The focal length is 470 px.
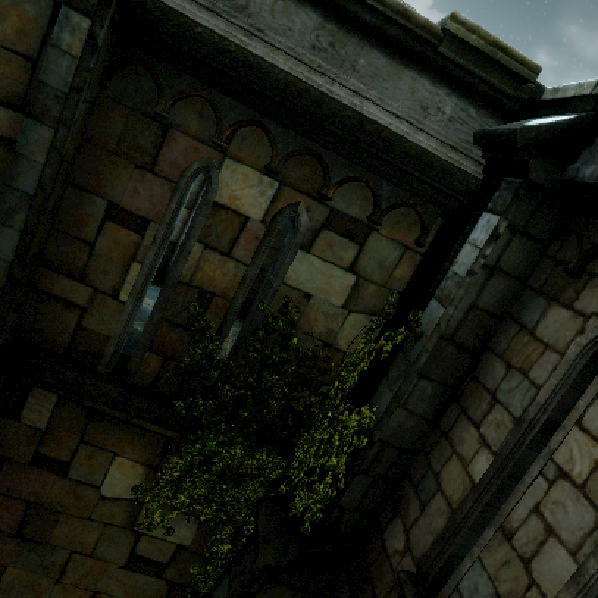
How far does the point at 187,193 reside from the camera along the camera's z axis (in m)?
4.58

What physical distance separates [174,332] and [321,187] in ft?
7.11

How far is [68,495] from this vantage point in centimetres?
538

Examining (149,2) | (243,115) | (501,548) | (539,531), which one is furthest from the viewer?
(243,115)

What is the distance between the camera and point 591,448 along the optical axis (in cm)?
288

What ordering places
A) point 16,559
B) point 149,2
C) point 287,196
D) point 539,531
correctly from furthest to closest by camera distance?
1. point 16,559
2. point 287,196
3. point 149,2
4. point 539,531

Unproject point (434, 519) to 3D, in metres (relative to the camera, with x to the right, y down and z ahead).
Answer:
(1.12, 1.82, 3.94)

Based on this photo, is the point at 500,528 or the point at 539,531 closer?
the point at 539,531

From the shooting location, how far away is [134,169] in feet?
14.6

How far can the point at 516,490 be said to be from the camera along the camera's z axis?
10.7 ft

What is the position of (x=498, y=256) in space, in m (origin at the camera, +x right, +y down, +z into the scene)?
(1.69, -0.37, 3.97)

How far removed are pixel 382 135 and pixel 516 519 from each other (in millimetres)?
3207

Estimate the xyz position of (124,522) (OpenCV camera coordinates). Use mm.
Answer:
(-2026, 2577, 5540)

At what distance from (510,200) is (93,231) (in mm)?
3856

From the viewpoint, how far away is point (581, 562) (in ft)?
8.73

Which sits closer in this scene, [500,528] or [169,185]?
[500,528]

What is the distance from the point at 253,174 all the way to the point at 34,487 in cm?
421

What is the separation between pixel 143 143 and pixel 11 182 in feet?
3.83

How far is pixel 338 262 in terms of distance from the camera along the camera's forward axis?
491 centimetres

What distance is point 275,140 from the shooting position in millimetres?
4382

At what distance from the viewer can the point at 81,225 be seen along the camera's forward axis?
4589 millimetres

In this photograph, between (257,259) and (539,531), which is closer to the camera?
(539,531)

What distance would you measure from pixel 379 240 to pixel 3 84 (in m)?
3.52
